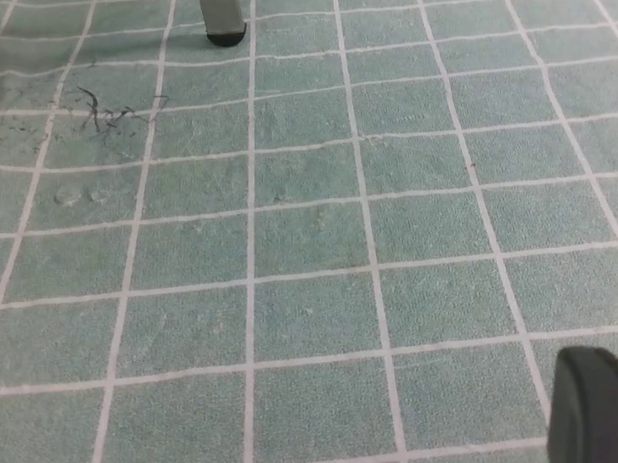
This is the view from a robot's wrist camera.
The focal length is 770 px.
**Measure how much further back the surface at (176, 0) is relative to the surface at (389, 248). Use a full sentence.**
Behind the surface at (389, 248), at a greater camera distance, sits the surface at (176, 0), by 176 mm.

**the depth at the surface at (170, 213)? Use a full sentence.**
In this image, the depth of the surface at (170, 213) is roughly 331 mm.

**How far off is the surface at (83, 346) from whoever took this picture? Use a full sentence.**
Measured from the camera, the surface at (83, 346) is 284 mm away.

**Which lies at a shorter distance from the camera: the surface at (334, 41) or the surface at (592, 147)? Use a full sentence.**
Measured from the camera, the closer of the surface at (334, 41) and the surface at (592, 147) is the surface at (592, 147).

